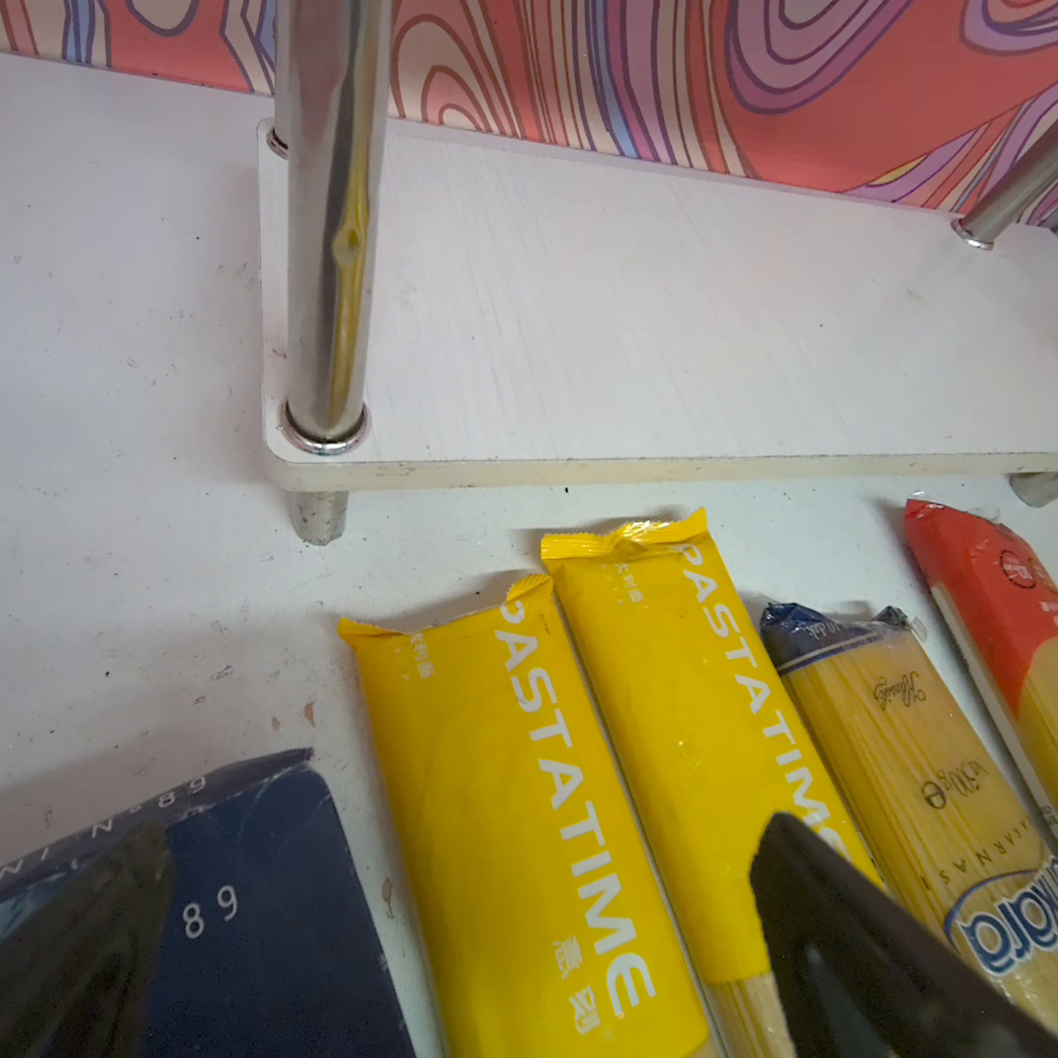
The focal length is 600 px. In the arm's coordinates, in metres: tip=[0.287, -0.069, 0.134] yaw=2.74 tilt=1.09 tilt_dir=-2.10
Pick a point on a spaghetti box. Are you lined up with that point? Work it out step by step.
Spaghetti box: pixel (267, 979)
Where the gripper would land if lowered straight down: (359, 914)
Offset right in the picture ≈ -0.026 m
Offset up in the picture ≈ -0.014 m
Picture right, in the arm's axes = (cos(yaw), sin(yaw)) = (cos(2.74), sin(2.74)) = (-0.920, 0.391)
Picture up, in the arm's axes = (-sin(yaw), cos(yaw)) = (-0.391, -0.920)
Move = offset right × picture right + offset up × picture up = -0.026 × (-0.920, 0.391) + (-0.014) × (-0.391, -0.920) = (0.029, 0.003) m
New position = tip + move = (0.287, -0.069) + (0.029, 0.003) = (0.316, -0.066) m
Length of the move = √(0.029² + 0.003²) = 0.029 m
Lined up (within 0.02 m)? 0.029 ≥ 0.02, so no
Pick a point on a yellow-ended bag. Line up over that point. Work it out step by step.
Yellow-ended bag: pixel (549, 938)
Where the gripper would land if lowered straight down: (359, 914)
Offset right in the picture ≈ 0.054 m
Offset up in the picture ≈ -0.007 m
Picture right, in the arm's axes = (cos(yaw), sin(yaw)) = (cos(2.74), sin(2.74)) = (-0.920, 0.391)
Picture up, in the arm's axes = (-sin(yaw), cos(yaw)) = (-0.391, -0.920)
Move = offset right × picture right + offset up × picture up = 0.054 × (-0.920, 0.391) + (-0.007) × (-0.391, -0.920) = (-0.047, 0.028) m
New position = tip + move = (0.287, -0.069) + (-0.047, 0.028) = (0.240, -0.041) m
Length of the move = √((-0.047)² + 0.028²) = 0.055 m
Lined up to begin with (within 0.02 m)? 0.055 ≥ 0.02, so no
